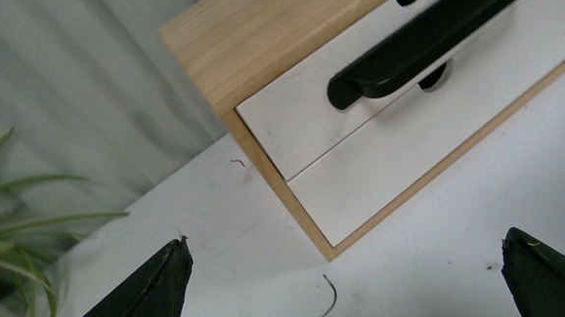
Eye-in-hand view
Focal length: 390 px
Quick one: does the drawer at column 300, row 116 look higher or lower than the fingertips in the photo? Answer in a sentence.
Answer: The drawer at column 300, row 116 is higher in the photo.
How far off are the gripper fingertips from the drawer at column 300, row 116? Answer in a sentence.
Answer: The straight-line distance between the gripper tips and the drawer at column 300, row 116 is 19.0 centimeters.
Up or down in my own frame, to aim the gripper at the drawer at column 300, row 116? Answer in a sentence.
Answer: In the end effector's frame, the vertical direction toward the drawer at column 300, row 116 is down.
